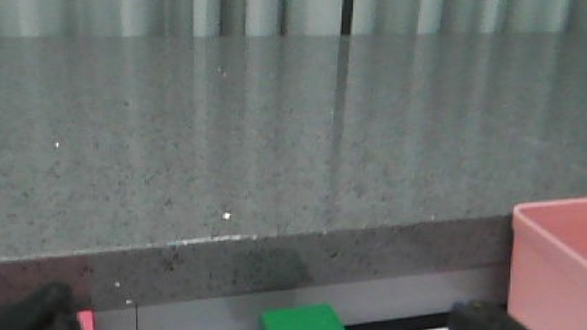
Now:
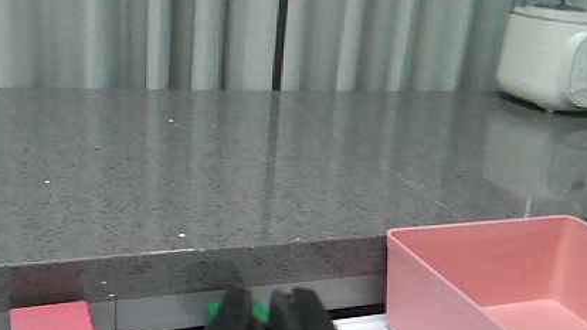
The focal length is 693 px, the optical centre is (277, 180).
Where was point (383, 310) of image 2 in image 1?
hidden
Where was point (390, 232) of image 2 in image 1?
[518, 210]
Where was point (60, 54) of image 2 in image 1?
out of view
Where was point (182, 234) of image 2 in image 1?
[227, 214]
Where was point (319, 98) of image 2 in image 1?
[398, 42]
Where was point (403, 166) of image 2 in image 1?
[515, 120]
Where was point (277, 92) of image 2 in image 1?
[346, 36]
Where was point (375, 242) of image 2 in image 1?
[494, 224]
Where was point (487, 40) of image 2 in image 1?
out of view
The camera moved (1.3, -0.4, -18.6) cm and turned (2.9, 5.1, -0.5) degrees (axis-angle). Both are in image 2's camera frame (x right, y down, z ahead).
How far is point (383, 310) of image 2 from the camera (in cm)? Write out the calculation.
In image 1: hidden, so can't triangulate
Depth ~ 73.5 cm
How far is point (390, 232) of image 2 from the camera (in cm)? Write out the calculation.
In image 1: (518, 210)
Lens distortion: small
Corrected for the turn = (518, 210) rotated by (-2.9, -5.1, 0.5) degrees = (451, 246)
Shift in x = 451 - 390 = 61 px
Pixels from centre = 451 - 277 = 174 px
Depth = (focal length * move right - pixels from centre * move ahead) / shift = (693 * 1.3 - 174 * (-18.6)) / 61 = (900.9 - (-3236.4)) / 61 = 4137.3 / 61 = 67.8 cm
